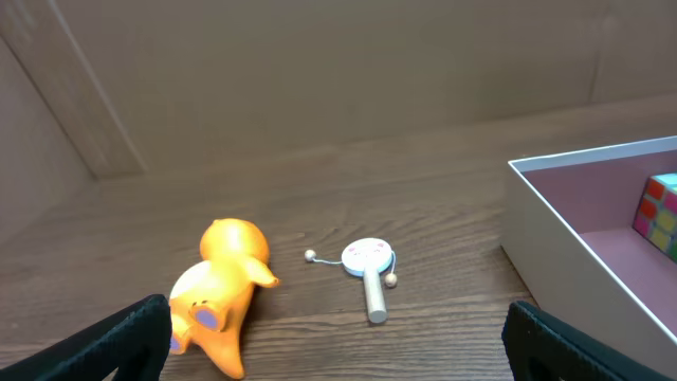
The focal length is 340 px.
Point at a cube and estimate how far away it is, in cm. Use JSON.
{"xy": [654, 223], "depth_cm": 29.3}
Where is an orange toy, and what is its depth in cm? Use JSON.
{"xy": [213, 290], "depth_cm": 24.7}
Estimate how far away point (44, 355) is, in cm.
6.2
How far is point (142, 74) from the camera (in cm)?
55.2
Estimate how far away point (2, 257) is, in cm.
48.5
